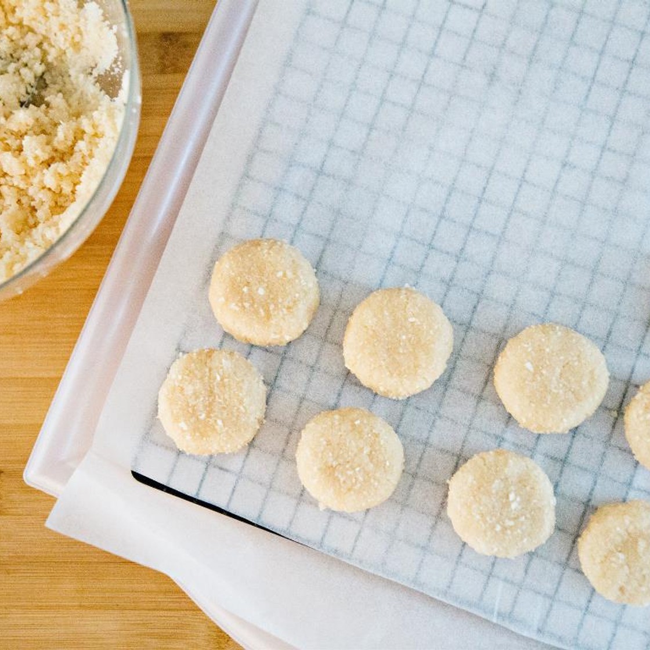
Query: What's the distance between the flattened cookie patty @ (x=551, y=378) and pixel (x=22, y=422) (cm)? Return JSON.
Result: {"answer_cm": 24.1}
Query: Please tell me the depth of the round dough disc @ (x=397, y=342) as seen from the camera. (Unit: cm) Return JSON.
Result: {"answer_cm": 52.3}
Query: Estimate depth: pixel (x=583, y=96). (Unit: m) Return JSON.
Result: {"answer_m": 0.546}
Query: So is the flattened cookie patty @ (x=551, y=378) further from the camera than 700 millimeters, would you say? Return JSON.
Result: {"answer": false}
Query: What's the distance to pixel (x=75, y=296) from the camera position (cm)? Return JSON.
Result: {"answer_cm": 55.3}
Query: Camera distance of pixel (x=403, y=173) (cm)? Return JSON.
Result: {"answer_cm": 54.4}
